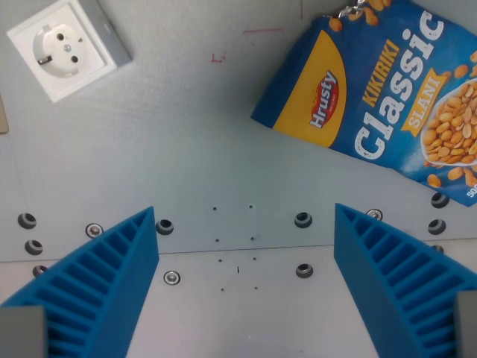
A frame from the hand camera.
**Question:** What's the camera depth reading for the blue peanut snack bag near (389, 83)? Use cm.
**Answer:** about 36.6 centimeters

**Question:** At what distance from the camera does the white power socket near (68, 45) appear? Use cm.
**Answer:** about 35.4 centimeters

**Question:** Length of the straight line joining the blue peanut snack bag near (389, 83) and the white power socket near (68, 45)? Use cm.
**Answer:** about 25.6 centimeters

